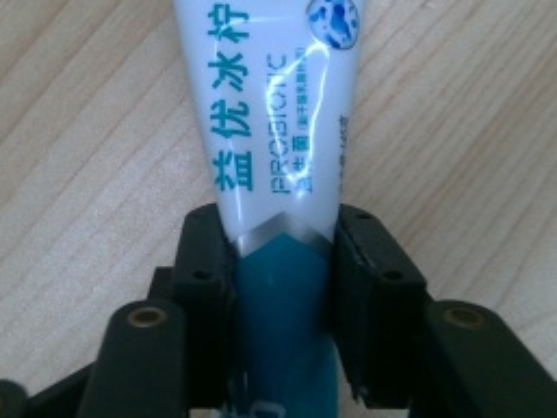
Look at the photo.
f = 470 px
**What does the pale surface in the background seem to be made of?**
Wood, or a wood-look material

**How far is pixel [215, 278] from where the picture was taken (m)? Just the number.**
0.074

**What depth does the camera see pixel [280, 29] at (m)? Just the number.**
0.086

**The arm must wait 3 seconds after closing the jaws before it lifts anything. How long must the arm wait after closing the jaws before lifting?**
It must wait 3 seconds.

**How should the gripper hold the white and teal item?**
Grip it gently but securely so that it doesn't slip or get squeezed out.

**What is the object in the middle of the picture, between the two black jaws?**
A squeezable tube, likely toothpaste

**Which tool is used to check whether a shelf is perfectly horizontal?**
A spirit level

**Depth of the tube at [278, 96] from the viewer (m)? Just the number.**
0.085

